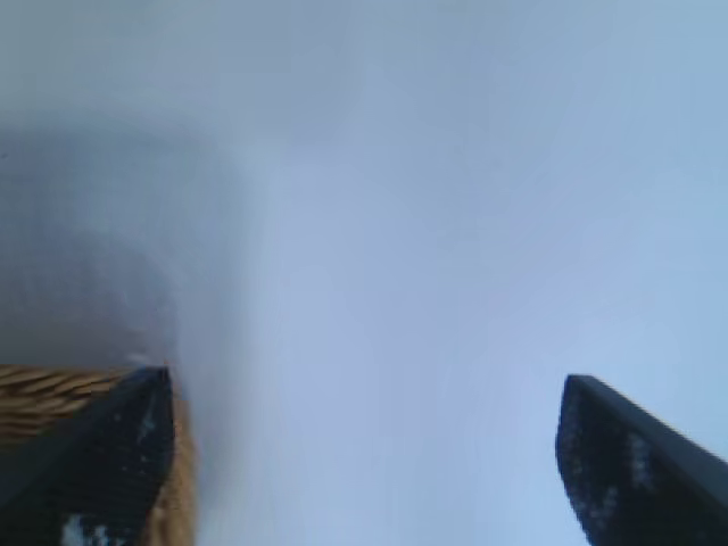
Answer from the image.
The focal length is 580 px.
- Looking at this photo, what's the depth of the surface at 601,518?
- Approx. 10.4 cm.
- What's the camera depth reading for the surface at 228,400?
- Approx. 29.2 cm.
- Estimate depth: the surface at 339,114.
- Approx. 27.9 cm.
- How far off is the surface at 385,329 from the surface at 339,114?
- Approx. 10.7 cm.
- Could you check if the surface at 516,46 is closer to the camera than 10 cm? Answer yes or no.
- No.
